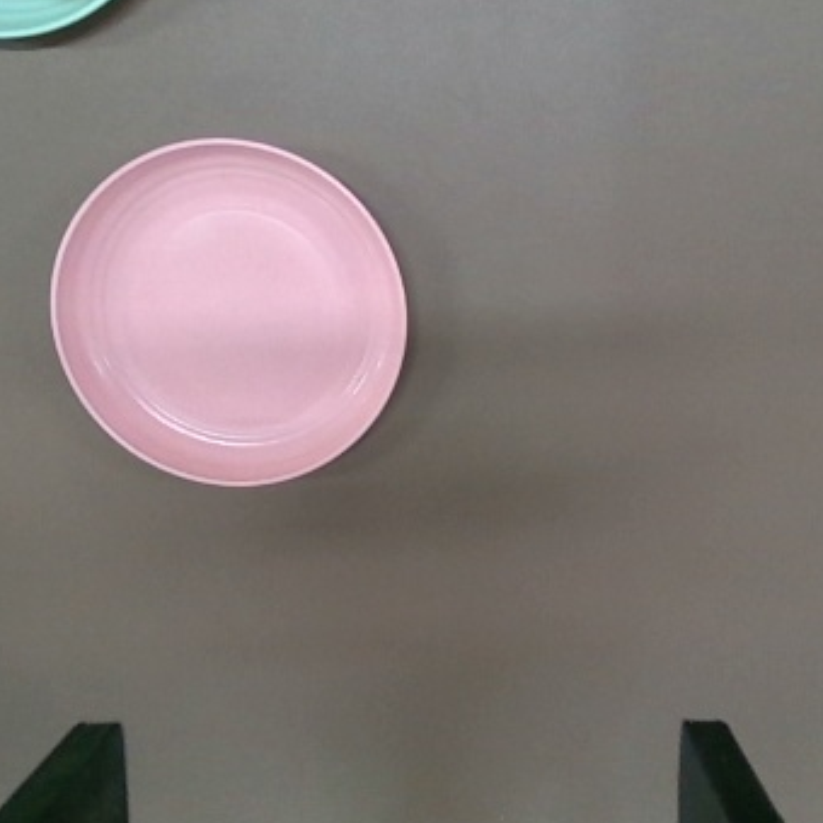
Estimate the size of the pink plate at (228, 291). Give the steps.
Physical span ≈ 19.8 cm
Edges: (52, 313), (405, 313)
Apparent span = 405 - 52 = 353 px
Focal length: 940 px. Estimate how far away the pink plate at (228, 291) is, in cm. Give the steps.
Distance from the camera = focal length · physical span / apparent span = 940 · 19.8 / 353 = 52.7 cm
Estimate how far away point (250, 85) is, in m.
0.52
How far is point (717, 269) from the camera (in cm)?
55.2
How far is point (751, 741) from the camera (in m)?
0.64
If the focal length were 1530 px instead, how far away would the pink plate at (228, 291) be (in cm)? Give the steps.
Distance from the camera = focal length · physical span / apparent span = 1530 · 19.8 / 353 = 85.8 cm
